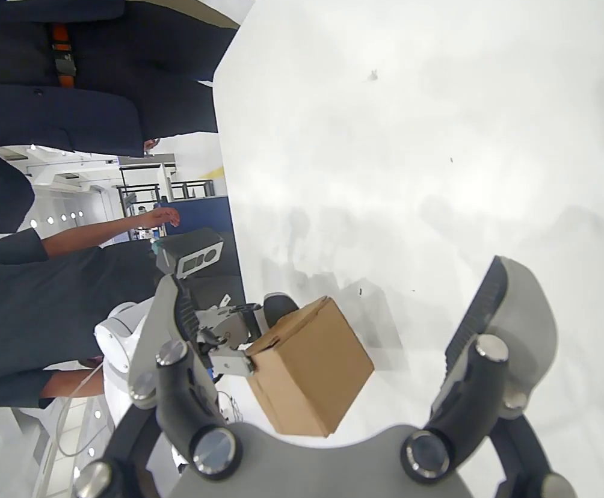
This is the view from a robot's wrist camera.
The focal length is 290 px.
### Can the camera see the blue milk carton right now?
no

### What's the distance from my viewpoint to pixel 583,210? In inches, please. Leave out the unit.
5.3

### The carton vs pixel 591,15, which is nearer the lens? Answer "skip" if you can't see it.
pixel 591,15

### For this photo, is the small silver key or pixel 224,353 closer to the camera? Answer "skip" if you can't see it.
skip

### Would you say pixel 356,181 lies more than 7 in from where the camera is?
yes

